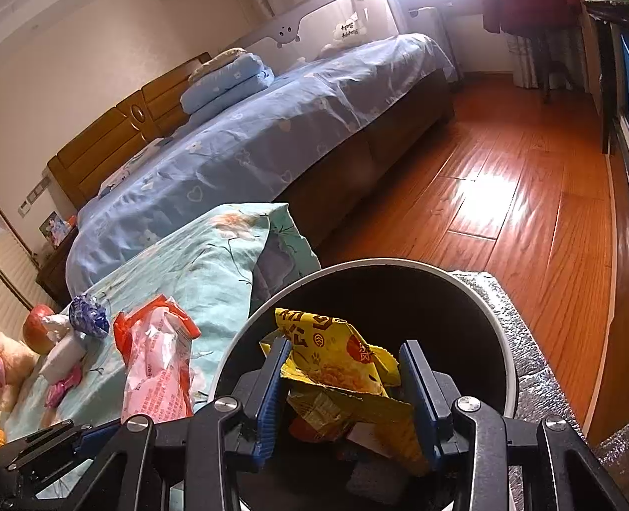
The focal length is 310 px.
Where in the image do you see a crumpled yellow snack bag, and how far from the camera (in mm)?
(337, 363), 112 mm

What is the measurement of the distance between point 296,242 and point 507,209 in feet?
2.33

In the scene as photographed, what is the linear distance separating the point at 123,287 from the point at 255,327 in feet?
0.91

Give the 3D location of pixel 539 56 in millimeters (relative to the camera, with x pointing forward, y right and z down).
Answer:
(1249, 1382, -1311)

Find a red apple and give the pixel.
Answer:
(39, 328)

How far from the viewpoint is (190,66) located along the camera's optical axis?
7.650 ft

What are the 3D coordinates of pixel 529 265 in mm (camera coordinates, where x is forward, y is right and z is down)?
(653, 553, 20)

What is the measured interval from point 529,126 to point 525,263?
945mm

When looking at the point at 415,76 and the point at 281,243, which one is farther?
the point at 415,76

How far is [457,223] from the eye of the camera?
881mm

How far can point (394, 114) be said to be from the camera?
1094 millimetres

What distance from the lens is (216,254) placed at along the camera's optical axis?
1.082ft

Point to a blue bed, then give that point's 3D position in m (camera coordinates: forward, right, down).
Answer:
(261, 139), at (0.747, -0.140, -0.299)

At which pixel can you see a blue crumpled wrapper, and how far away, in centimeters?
(88, 316), 29.5 centimeters

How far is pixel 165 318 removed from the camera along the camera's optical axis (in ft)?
0.55

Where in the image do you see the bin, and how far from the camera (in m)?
(496, 324), 0.149 m

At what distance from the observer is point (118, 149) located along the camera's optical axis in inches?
81.83

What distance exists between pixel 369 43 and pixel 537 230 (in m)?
1.36

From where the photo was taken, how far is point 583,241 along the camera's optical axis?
0.60 meters

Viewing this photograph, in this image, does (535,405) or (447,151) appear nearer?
(535,405)

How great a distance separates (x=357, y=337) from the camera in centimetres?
11.1

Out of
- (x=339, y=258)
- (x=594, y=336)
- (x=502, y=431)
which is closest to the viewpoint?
(x=502, y=431)
